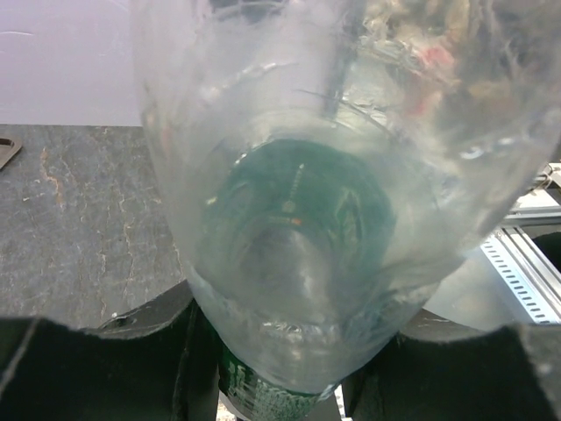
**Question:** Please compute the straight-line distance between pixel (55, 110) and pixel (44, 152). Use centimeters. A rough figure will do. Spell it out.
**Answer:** fourteen centimetres

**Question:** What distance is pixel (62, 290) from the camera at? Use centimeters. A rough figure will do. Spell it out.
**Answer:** forty-seven centimetres

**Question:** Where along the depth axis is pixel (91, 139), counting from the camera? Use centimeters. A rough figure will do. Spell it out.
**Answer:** seventy-one centimetres

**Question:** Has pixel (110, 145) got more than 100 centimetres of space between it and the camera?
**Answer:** nope

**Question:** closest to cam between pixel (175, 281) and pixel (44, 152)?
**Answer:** pixel (175, 281)

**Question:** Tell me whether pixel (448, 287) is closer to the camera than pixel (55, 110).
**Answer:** yep

